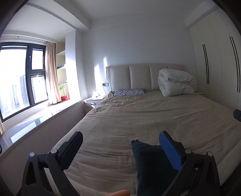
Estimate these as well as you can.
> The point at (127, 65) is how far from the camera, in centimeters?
198.4
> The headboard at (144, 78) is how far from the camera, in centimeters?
191.5
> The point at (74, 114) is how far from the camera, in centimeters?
172.9
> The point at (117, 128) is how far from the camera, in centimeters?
62.4
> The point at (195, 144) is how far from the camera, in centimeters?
34.6
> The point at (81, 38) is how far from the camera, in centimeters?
187.1
